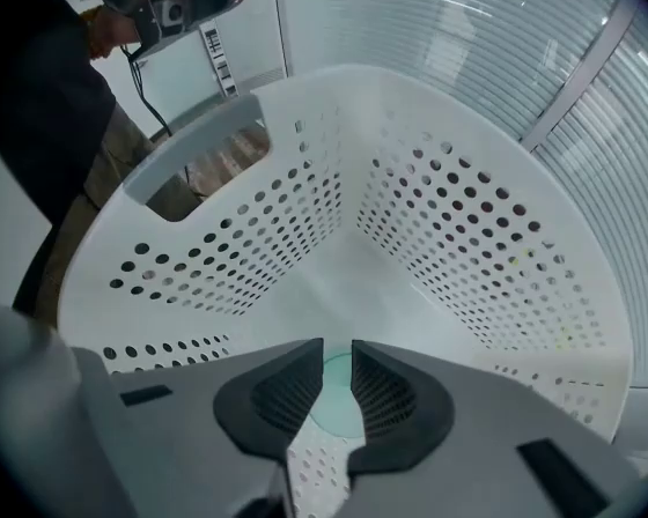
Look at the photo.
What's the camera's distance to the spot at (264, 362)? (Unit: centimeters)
It's about 7.7 centimeters away.

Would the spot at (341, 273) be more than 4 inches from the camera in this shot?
yep

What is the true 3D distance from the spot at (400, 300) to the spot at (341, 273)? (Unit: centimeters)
It's about 10.5 centimeters.

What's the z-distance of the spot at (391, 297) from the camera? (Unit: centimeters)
Estimated at 26.2 centimeters.

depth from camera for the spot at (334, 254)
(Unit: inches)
The depth is 11.1 inches.

